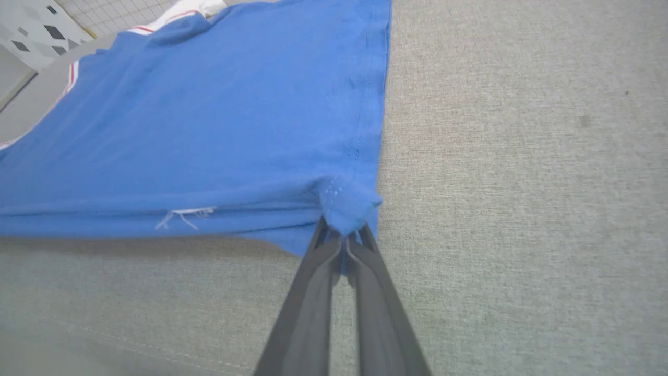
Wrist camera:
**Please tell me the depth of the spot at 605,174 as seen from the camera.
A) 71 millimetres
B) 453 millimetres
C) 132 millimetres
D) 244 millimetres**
C

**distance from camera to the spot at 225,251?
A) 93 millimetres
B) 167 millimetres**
B

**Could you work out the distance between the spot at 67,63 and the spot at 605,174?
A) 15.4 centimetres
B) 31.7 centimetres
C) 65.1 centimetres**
C

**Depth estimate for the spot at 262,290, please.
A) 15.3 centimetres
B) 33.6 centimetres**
A

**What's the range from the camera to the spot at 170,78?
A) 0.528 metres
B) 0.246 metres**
B

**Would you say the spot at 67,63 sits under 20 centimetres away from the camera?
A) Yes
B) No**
B

